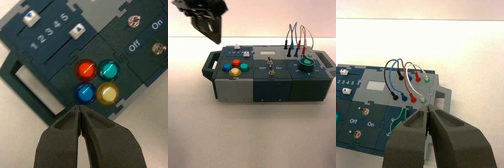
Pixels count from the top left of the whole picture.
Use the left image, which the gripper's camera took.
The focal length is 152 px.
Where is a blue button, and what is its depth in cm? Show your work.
Location: (85, 93)
Opposite edges: (75, 93), (95, 93)
Apparent size = 95 - 75 = 20 px
True size ~ 2.8 cm
Depth = focal length * true size / apparent size = 152 * 2.8 / 20 = 21.3 cm
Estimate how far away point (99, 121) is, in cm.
9.0
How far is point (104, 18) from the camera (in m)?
0.217
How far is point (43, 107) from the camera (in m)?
0.221
